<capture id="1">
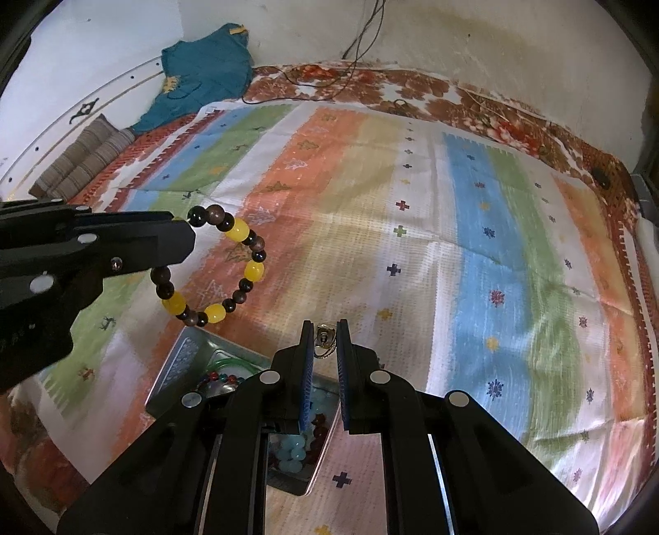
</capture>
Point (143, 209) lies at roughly 36 centimetres from the camera.
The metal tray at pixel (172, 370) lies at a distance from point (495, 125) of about 88 centimetres.
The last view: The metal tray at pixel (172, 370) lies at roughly 17 centimetres from the camera.
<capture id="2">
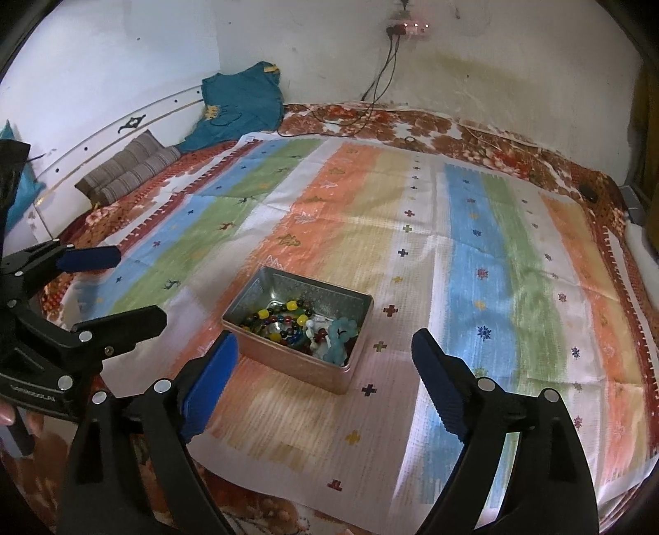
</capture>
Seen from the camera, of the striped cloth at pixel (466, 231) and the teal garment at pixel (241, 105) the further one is the teal garment.
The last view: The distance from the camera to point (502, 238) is 42 centimetres.
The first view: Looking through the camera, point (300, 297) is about 27 centimetres away.
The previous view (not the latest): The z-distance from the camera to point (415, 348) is 23 centimetres.
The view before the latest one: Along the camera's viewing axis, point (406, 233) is 31 centimetres out.
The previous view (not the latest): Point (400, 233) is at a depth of 31 centimetres.
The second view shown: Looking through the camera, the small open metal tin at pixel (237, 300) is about 26 centimetres away.
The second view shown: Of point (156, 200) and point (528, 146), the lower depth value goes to point (156, 200).
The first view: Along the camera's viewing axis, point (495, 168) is 43 centimetres out.
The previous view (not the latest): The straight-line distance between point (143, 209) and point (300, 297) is 35 centimetres.
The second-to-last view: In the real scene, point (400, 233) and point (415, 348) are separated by 15 centimetres, point to point.
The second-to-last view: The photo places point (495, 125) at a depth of 53 centimetres.
